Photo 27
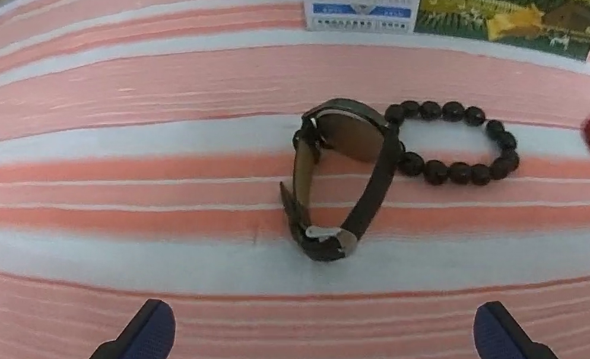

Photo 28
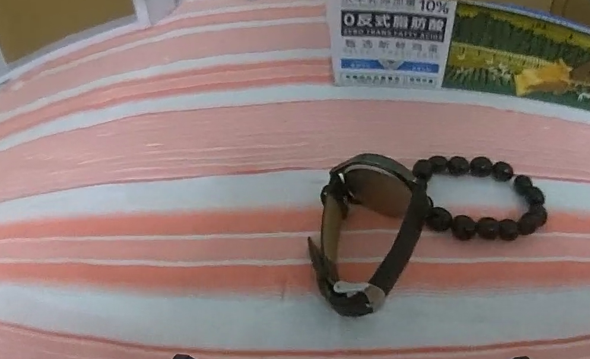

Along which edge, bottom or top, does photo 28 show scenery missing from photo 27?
top
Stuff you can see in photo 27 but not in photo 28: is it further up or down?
down
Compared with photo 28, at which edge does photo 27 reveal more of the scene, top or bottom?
bottom
